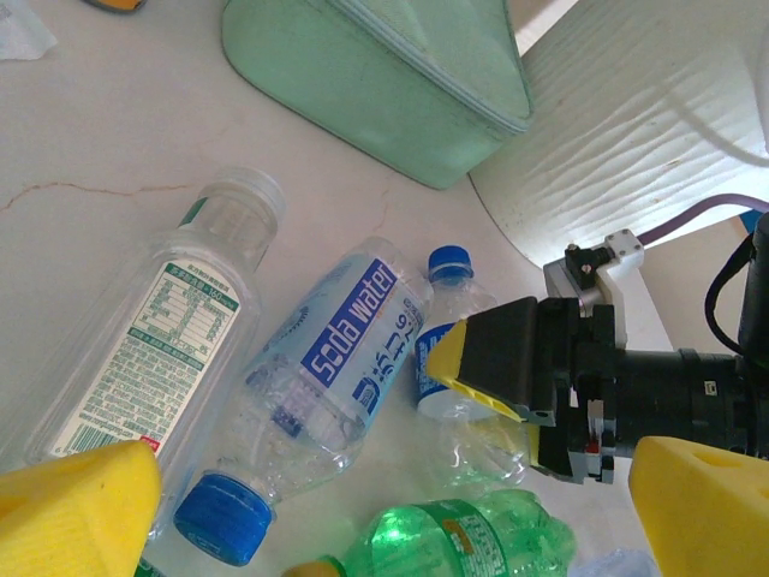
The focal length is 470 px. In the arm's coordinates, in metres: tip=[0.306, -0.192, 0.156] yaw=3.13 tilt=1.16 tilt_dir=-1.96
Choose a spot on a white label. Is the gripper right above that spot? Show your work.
White label: pixel (137, 397)
Where the gripper would land: (201, 515)
Gap right in the picture ~ -0.034 m
Gap up in the picture ~ 0.028 m
Picture right, in the arm's axes = (cos(yaw), sin(yaw)) = (cos(3.13), sin(3.13)) = (-1.000, 0.012)
Picture up, in the arm's axes = (-sin(yaw), cos(yaw)) = (-0.012, -1.000)
Move = gap right * picture right + gap up * picture up = -0.034 * (-1.000, 0.012) + 0.028 * (-0.012, -1.000) = (0.034, -0.028) m
Target = tip + move = (0.306, -0.192) + (0.034, -0.028) = (0.340, -0.220) m
Distance to move = sqrt(0.034**2 + (-0.028)**2) = 0.044 m
Lined up (within 0.02 m)? 0.044 >= 0.02, so no
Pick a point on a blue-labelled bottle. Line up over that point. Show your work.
Blue-labelled bottle: pixel (294, 423)
Where the gripper would land: (201, 515)
Gap right in the picture ~ 0.025 m
Gap up in the picture ~ 0.032 m
Picture right, in the arm's axes = (cos(yaw), sin(yaw)) = (cos(3.13), sin(3.13)) = (-1.000, 0.012)
Picture up, in the arm's axes = (-sin(yaw), cos(yaw)) = (-0.012, -1.000)
Move = gap right * picture right + gap up * picture up = 0.025 * (-1.000, 0.012) + 0.032 * (-0.012, -1.000) = (-0.025, -0.032) m
Target = tip + move = (0.306, -0.192) + (-0.025, -0.032) = (0.281, -0.224) m
Distance to move = sqrt((-0.025)**2 + (-0.032)**2) = 0.041 m
Lined up before the move (within 0.02 m)? 0.041 >= 0.02, so no
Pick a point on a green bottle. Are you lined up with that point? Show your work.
Green bottle: pixel (500, 534)
Where the gripper would land: (201, 515)
Gap right in the picture ~ 0.136 m
Gap up in the picture ~ 0.001 m
Picture right, in the arm's axes = (cos(yaw), sin(yaw)) = (cos(3.13), sin(3.13)) = (-1.000, 0.012)
Picture up, in the arm's axes = (-sin(yaw), cos(yaw)) = (-0.012, -1.000)
Move = gap right * picture right + gap up * picture up = 0.136 * (-1.000, 0.012) + 0.001 * (-0.012, -1.000) = (-0.136, 0.001) m
Target = tip + move = (0.306, -0.192) + (-0.136, 0.001) = (0.170, -0.191) m
Distance to move = sqrt((-0.136)**2 + 0.001**2) = 0.136 m
Lined up (within 0.02 m)? 0.136 >= 0.02, so no
